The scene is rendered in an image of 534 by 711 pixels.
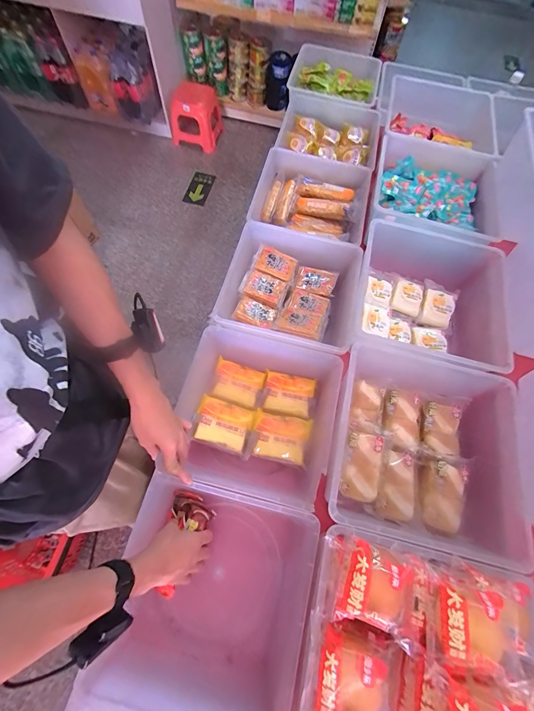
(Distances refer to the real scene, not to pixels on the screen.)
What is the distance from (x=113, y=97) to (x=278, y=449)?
2292mm

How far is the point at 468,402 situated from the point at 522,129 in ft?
2.28

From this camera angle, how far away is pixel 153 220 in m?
1.79

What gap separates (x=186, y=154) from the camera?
1949mm

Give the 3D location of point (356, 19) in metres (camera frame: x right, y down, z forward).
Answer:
(0.463, -1.748, 1.556)

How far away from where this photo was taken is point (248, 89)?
188.2cm

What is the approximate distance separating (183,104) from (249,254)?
5.625ft

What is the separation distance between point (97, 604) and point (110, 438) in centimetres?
20.7

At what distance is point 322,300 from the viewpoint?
0.77 m

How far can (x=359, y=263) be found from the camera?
2.406 feet

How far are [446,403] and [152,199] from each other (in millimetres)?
1956

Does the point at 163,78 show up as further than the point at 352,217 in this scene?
Yes

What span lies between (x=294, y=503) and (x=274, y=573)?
19.1 centimetres

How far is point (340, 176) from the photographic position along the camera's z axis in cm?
85.5

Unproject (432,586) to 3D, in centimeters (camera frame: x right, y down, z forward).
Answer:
(19.7, 27.5, 35.6)

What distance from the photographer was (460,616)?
0.32 meters

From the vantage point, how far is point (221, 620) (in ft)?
1.83

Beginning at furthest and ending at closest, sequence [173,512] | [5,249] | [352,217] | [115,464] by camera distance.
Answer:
[352,217] → [173,512] → [115,464] → [5,249]

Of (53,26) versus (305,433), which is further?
(53,26)

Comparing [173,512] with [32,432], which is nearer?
[32,432]

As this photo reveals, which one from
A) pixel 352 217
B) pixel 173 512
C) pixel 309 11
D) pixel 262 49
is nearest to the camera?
pixel 173 512

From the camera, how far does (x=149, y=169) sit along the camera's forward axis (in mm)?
1900

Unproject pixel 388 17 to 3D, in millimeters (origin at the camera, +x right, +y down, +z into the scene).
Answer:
(701, -1958, 1735)
